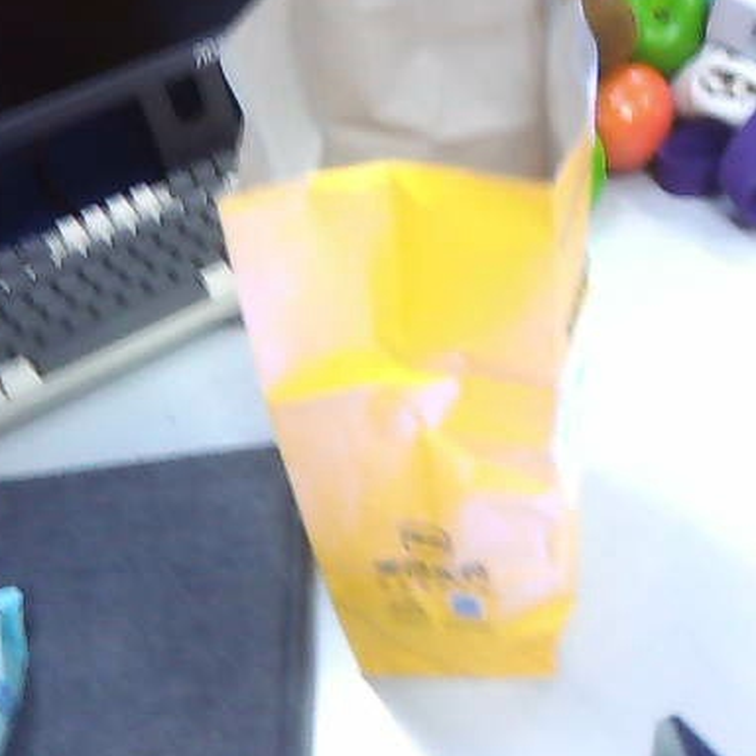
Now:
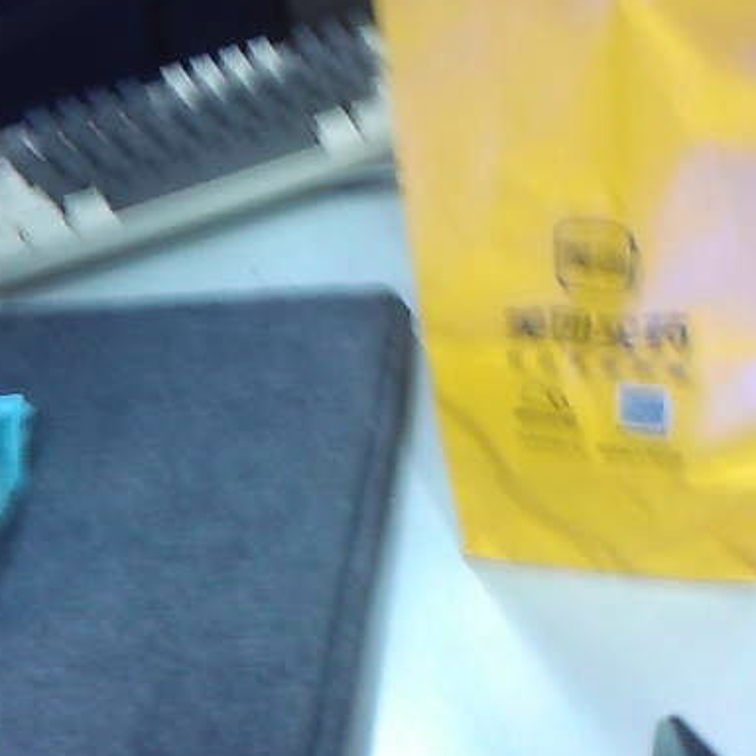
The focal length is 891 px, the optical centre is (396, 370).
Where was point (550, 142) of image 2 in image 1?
[390, 492]
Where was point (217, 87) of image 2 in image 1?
[110, 238]
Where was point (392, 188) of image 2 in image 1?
hidden
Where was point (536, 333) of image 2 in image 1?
[394, 571]
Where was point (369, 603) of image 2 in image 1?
[301, 722]
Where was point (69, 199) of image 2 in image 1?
[1, 370]
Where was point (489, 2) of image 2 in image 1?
[345, 439]
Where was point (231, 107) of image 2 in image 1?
[125, 259]
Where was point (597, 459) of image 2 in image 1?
[441, 628]
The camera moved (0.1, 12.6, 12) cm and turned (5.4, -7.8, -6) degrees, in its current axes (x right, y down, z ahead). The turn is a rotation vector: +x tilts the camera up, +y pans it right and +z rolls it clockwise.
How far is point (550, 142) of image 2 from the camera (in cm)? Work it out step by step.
In image 1: (390, 492)
Lens distortion: small
Corrected for the turn = (390, 492) rotated by (-5.4, 7.8, 6) degrees = (495, 585)
Disparity in y = 585 - 142 = 443 px
Pixels from centre = 585 - 370 = 215 px
Depth = (focal length * move down - pixels from centre * move ahead) / disparity = (891 * 12.6 - 215 * 12) / 443 = (11226.6 - 2580) / 443 = 8646.6 / 443 = 19.5 cm
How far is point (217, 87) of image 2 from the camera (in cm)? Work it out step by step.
In image 1: (110, 238)
Lens distortion: small
Corrected for the turn = (110, 238) rotated by (-5.4, 7.8, 6) degrees = (251, 304)
Disparity in y = 304 - 87 = 217 px
Pixels from centre = 304 - 370 = -66 px
Depth = (focal length * move down - pixels from centre * move ahead) / disparity = (891 * 12.6 - (-66) * 12) / 217 = (11226.6 - (-792)) / 217 = 12018.6 / 217 = 55.4 cm
